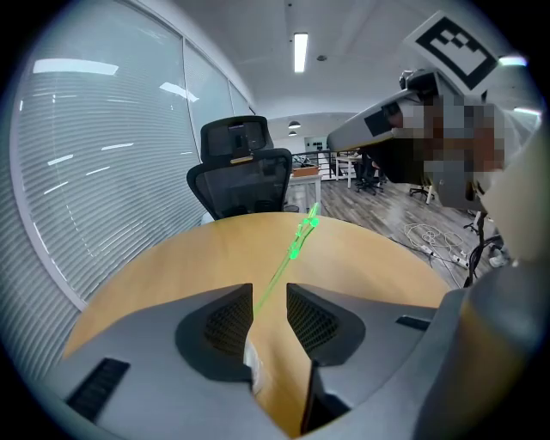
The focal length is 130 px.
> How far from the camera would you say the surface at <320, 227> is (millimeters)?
It's 417 millimeters away.
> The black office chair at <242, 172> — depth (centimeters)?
57.9 centimeters from the camera.
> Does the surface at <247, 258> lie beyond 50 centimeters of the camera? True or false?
false
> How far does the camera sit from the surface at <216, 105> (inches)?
45.5 inches.
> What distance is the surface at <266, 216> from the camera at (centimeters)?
Estimated at 56.0 centimeters.
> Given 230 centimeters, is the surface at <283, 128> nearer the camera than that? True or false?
false
